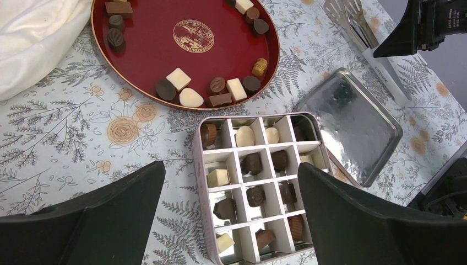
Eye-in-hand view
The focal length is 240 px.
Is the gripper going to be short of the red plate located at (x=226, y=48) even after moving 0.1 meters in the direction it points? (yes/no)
Yes
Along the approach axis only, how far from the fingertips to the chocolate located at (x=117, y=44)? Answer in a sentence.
Ignoring sideways offset, the chocolate located at (x=117, y=44) is ahead of the fingertips along the approach axis by 0.236 meters.
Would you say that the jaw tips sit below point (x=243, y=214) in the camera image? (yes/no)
No.
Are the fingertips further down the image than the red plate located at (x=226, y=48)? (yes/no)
Yes.
